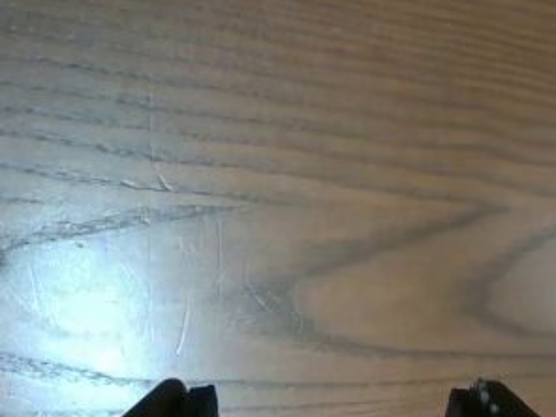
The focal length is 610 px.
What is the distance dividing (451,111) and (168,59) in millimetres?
105

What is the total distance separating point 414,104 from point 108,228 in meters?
0.112

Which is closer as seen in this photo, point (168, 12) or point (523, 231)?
point (168, 12)

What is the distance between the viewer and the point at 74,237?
0.643 ft

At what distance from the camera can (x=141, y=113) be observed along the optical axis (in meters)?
0.187

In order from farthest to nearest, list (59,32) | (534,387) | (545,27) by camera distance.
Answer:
(534,387), (545,27), (59,32)

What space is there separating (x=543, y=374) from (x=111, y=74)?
0.854 feet

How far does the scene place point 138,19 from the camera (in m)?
0.175

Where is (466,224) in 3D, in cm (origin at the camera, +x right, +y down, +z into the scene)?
(7.9, 0.7, 24.8)

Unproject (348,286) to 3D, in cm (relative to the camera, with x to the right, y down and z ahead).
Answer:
(2.8, 3.1, 24.0)

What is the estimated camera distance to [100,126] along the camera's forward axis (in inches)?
7.26

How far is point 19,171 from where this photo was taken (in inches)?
7.18

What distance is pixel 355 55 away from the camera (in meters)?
0.201

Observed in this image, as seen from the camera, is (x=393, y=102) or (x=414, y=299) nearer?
(x=393, y=102)

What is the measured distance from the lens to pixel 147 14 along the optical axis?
6.91 inches

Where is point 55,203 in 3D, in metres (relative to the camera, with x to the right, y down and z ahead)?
(-0.066, -0.002, 0.189)

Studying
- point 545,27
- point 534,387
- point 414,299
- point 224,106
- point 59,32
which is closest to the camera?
point 59,32

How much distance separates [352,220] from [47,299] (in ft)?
0.351

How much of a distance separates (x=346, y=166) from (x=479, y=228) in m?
0.073

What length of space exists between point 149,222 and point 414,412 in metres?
0.163

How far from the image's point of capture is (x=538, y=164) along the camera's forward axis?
24.7 centimetres

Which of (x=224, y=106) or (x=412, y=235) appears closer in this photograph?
(x=224, y=106)

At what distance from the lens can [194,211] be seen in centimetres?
20.6
